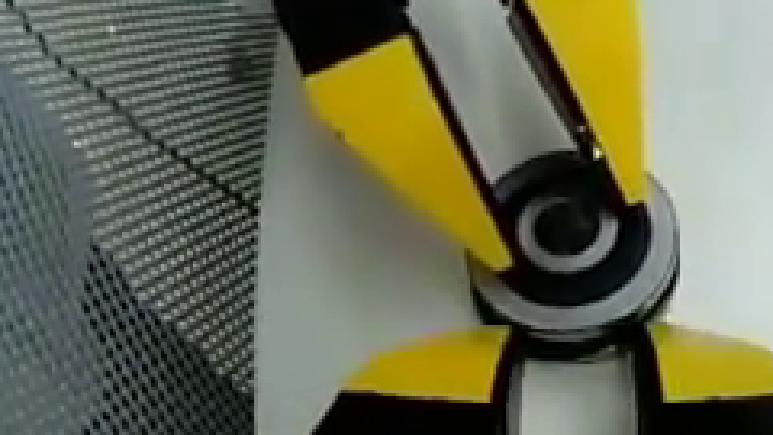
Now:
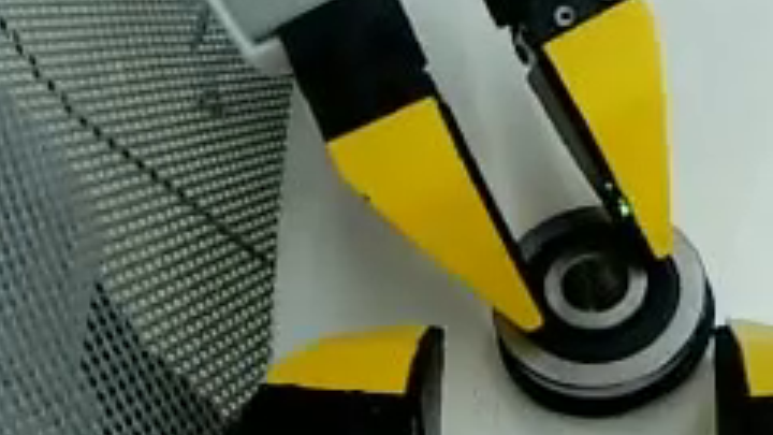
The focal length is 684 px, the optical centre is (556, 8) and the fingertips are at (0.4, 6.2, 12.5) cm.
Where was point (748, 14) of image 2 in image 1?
out of view
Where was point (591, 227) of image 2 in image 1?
[564, 171]
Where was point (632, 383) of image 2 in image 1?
[598, 328]
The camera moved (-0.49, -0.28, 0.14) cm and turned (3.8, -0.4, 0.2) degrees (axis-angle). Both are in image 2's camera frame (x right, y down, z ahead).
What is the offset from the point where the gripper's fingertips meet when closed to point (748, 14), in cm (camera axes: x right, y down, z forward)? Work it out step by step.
In image 1: out of view, so can't triangulate
Depth ≈ 20.2 cm
Right of the camera = (x - centre x) · depth / focal length = (748 - 556) · 20.2 / 684 = 5.7 cm
Down from the camera = (y - centre y) · depth / focal length = (14 - 8) · 20.2 / 684 = 0.2 cm
Offset = (right, down, depth) - fingertips = (5.7, 0.2, 20.2) - (0.4, 6.2, 12.5) = (5.3, -6.0, 7.7) cm
Between the fingers? no
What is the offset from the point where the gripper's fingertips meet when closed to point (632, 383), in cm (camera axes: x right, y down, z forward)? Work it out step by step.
In image 1: (598, 328)
Lens distortion: too large to triangulate
Depth ≈ 10.7 cm
Right of the camera ≈ 1.3 cm
Down from the camera ≈ 6.6 cm
Offset = (right, down, depth) - fingertips = (1.3, 6.6, 10.7) - (0.4, 6.2, 12.5) = (0.9, 0.4, -1.8) cm
Between the fingers? yes
